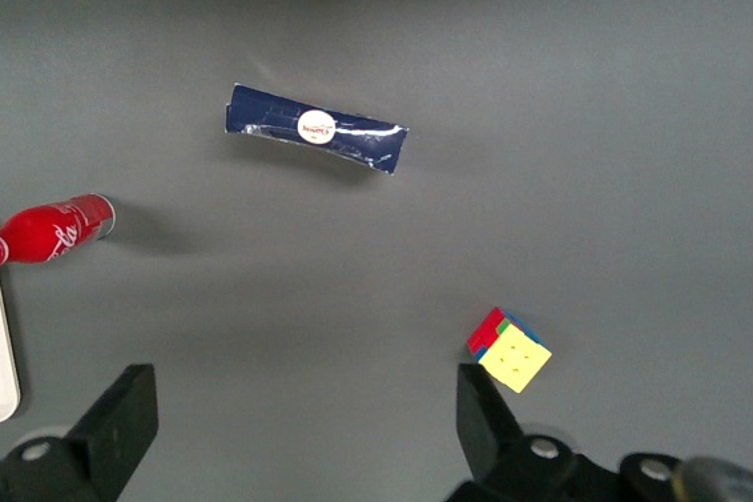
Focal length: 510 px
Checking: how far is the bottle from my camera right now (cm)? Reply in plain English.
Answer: Its depth is about 46.3 cm.
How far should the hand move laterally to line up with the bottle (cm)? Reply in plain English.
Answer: Probably 26.0 cm to the left.
